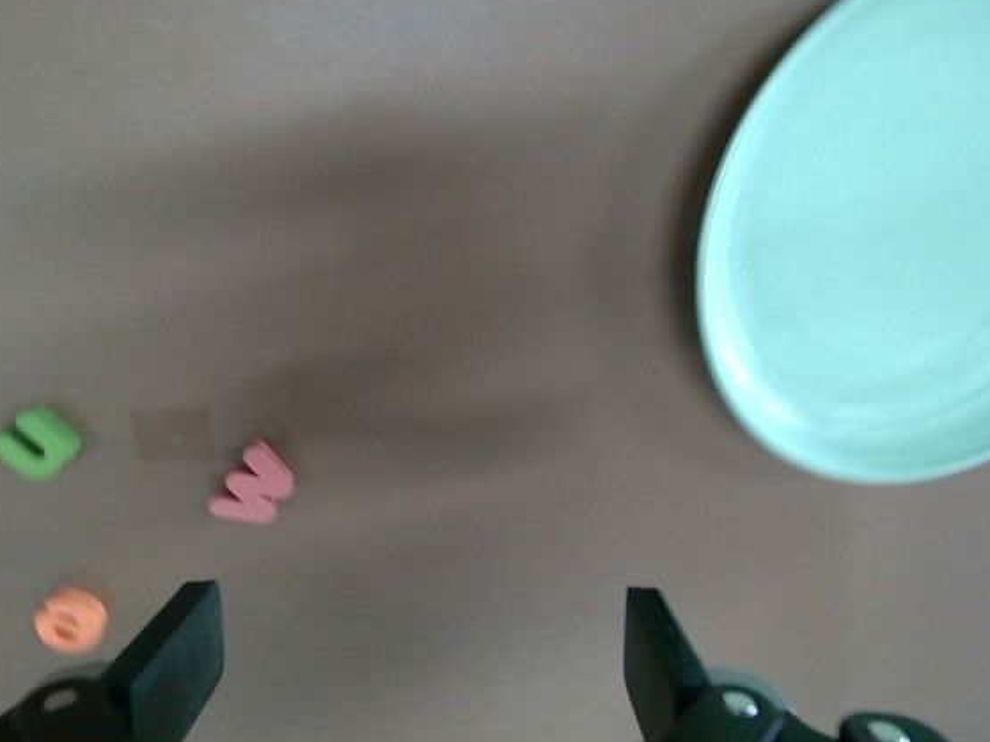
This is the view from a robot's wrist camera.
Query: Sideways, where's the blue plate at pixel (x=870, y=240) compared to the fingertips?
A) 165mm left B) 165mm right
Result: B
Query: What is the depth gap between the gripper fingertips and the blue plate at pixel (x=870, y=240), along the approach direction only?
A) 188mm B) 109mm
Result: B
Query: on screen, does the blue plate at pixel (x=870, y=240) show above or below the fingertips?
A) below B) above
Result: B
